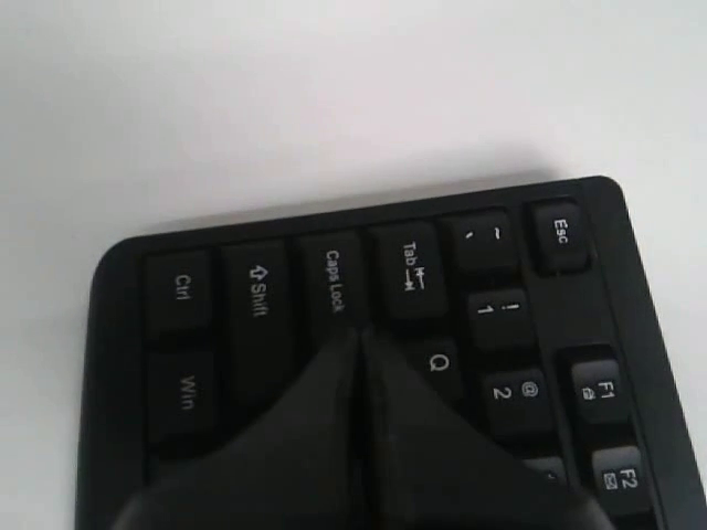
For this photo, is the surface at (542, 305) or the surface at (296, 398) closer to the camera?
The surface at (296, 398) is nearer.

Report the depth value at the surface at (267, 299). I need it in cm. Roughly is fine.
Around 14cm.

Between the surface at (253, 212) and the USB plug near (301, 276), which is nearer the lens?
I can't find the USB plug in this picture.

Point to the keyboard.
(497, 310)

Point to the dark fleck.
There isn't a dark fleck in this view.

